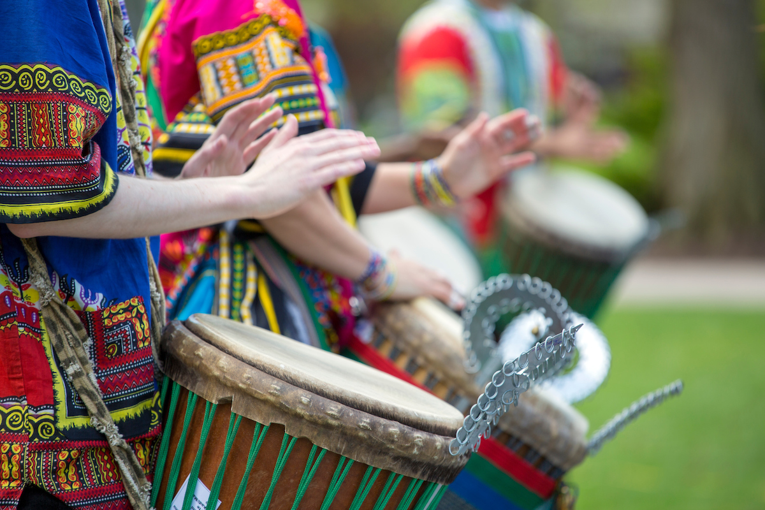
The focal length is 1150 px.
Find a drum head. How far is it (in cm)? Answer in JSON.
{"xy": [328, 375], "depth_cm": 124.5}
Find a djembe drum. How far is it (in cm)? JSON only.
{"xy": [571, 233], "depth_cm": 237.4}
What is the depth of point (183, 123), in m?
1.447
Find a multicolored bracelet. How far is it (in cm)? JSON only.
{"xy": [378, 278], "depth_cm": 152.2}
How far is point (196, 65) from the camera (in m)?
1.430
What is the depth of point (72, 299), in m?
1.175
